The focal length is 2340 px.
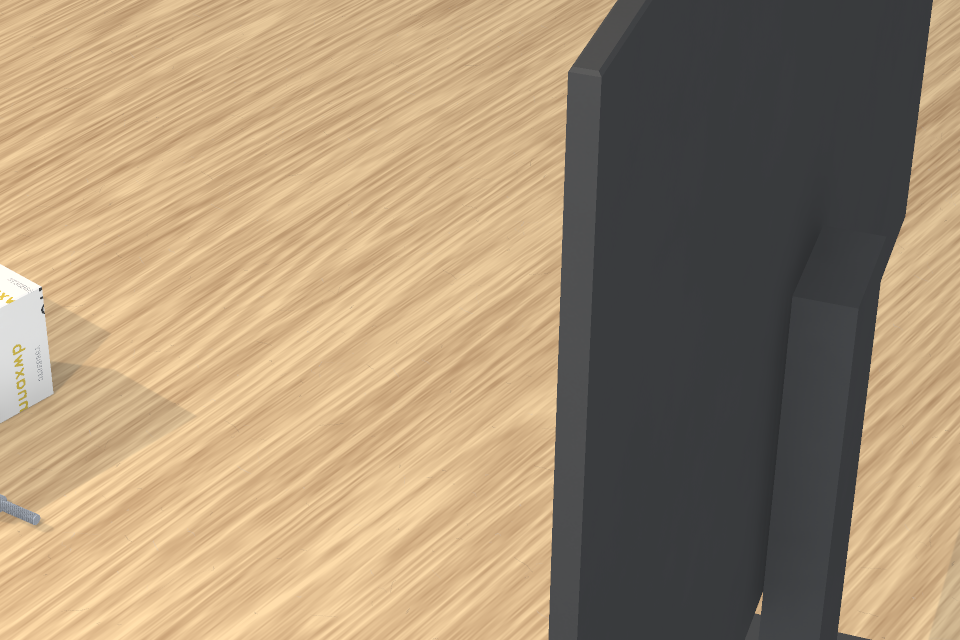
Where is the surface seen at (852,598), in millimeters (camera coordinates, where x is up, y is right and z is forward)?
(-138, 185, 1164)

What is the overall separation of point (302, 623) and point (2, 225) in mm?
430

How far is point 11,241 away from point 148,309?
0.393ft

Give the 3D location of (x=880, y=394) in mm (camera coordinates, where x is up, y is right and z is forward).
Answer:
(-42, 224, 1312)

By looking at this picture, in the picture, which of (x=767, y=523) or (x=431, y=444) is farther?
(x=431, y=444)

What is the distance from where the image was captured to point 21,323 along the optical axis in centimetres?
126.3

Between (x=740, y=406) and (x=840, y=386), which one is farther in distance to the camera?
(x=840, y=386)

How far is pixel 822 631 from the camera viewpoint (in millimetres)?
962

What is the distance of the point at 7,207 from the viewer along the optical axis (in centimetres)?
147.5

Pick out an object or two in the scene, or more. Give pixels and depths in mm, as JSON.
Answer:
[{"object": "bolt", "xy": [18, 511], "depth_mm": 1204}]

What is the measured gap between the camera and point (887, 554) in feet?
3.914

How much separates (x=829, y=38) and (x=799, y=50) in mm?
63

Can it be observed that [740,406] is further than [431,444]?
No

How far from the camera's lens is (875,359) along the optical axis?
134.2cm

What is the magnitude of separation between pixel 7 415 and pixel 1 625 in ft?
0.568

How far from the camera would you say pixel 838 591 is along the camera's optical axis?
99.3cm

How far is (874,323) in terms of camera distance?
93.1 centimetres

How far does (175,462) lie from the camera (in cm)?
125.2
